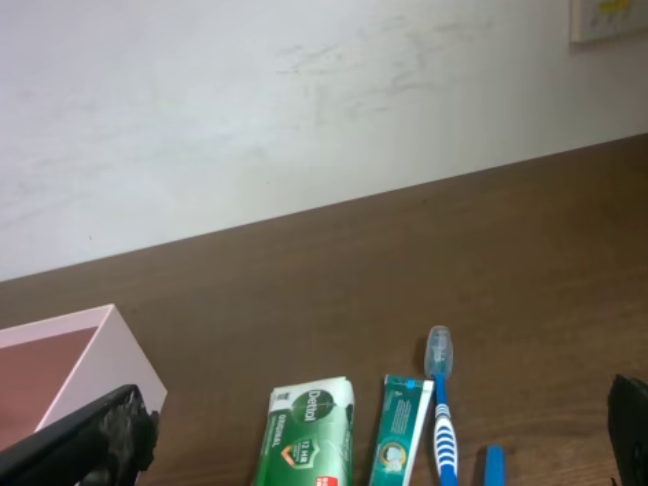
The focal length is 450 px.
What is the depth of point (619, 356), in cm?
30.1
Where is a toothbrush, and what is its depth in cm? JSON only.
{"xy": [438, 352], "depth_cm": 31.1}
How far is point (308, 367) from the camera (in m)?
0.36
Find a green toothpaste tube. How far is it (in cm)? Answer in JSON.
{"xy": [405, 402], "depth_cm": 29.0}
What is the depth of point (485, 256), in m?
0.44
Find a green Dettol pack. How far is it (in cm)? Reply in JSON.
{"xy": [304, 467], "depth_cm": 24.2}
